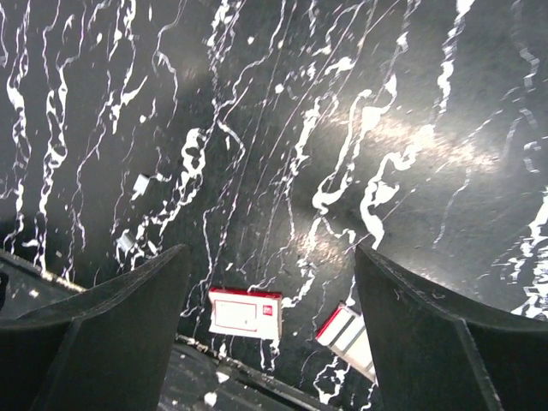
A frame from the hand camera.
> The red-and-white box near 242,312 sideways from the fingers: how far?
left: 1.1 inches
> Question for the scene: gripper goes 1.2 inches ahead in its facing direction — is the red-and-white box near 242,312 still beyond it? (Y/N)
Y
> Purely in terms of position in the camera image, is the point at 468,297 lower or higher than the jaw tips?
lower
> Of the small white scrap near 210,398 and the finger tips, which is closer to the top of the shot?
the finger tips
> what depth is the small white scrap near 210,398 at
13.5 inches
